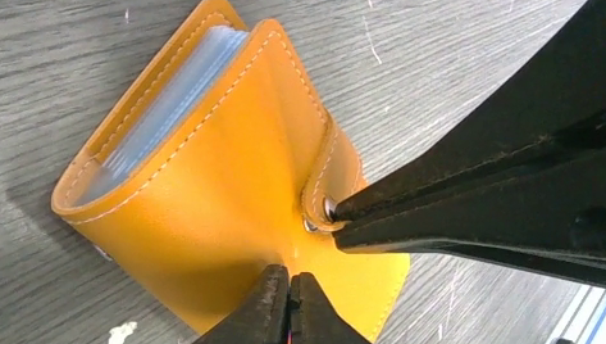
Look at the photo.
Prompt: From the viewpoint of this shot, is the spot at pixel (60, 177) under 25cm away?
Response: Yes.

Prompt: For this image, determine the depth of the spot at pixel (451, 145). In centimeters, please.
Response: 11.9cm.

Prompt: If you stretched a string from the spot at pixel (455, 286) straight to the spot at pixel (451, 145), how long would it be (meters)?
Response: 0.187m.

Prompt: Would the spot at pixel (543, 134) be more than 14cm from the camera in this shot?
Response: No.

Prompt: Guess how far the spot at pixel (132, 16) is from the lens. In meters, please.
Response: 0.142m.

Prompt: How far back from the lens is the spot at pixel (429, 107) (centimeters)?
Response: 25.7cm.

